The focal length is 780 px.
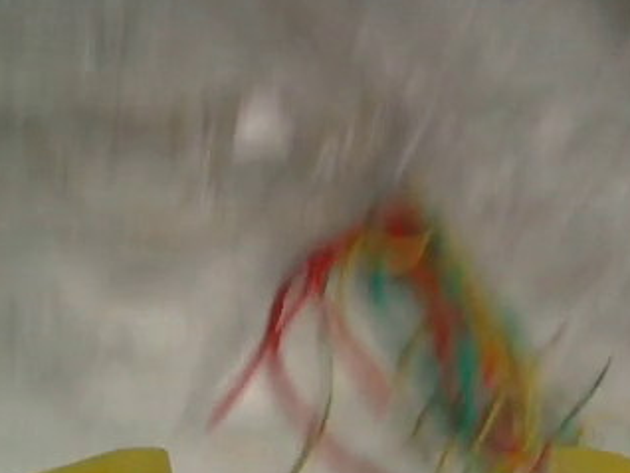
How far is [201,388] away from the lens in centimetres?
26.3

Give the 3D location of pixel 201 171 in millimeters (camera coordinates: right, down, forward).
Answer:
(-39, -23, 266)

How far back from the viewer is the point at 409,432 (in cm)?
29.3

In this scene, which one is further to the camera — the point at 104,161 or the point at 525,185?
the point at 525,185

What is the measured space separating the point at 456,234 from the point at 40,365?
0.158 m

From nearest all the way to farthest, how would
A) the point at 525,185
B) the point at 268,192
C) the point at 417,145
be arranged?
the point at 268,192 < the point at 417,145 < the point at 525,185

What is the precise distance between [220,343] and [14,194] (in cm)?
8.2

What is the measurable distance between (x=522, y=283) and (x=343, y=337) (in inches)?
3.27

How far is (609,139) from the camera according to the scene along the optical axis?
341mm

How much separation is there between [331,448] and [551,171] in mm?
148

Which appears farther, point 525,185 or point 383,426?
point 525,185

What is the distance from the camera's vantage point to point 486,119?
31.5cm

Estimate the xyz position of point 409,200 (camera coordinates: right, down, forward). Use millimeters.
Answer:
(36, -14, 298)

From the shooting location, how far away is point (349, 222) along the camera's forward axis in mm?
288

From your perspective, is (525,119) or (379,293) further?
(525,119)

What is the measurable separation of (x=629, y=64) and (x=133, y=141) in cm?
22.9

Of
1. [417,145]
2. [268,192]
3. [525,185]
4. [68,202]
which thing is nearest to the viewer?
[68,202]

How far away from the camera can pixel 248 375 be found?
0.270 meters

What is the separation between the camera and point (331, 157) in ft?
0.938

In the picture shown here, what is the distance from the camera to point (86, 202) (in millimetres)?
251

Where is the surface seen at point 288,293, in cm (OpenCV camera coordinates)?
(-0.9, 2.0, 27.7)

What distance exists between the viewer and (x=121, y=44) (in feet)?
0.846

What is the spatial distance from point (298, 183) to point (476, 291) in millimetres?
86
